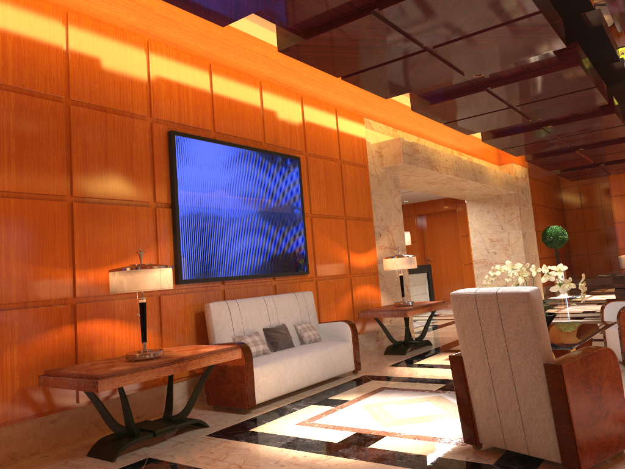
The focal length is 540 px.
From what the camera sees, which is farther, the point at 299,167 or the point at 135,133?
the point at 299,167

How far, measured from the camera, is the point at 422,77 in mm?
6274

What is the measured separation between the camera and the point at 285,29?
497cm

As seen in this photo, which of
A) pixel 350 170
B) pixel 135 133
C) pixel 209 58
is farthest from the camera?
pixel 350 170

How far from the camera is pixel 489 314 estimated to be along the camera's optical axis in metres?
3.01

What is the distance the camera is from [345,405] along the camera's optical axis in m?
4.57

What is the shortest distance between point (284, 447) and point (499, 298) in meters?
1.74

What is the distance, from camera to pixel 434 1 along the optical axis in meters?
4.48

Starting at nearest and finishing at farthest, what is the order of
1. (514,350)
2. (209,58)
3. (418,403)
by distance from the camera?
(514,350), (418,403), (209,58)

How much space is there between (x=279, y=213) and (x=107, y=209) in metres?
2.19

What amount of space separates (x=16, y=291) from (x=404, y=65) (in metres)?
4.27

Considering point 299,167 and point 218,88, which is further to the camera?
point 299,167

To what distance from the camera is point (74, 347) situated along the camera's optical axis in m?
4.17

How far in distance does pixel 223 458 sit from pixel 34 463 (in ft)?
4.43

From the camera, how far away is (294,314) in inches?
230

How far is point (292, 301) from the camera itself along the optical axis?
5.89m

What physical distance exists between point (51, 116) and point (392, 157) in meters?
5.48

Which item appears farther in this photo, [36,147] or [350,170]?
[350,170]

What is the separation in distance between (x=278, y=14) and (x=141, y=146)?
5.53 ft

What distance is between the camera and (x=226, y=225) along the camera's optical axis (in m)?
5.56

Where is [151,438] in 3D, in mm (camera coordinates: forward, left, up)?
(4045, 1208, -1689)

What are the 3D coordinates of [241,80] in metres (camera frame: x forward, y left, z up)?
(6.12, 0.80, 1.49)

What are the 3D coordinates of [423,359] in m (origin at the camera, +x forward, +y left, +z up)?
(6.55, -1.34, -1.77)
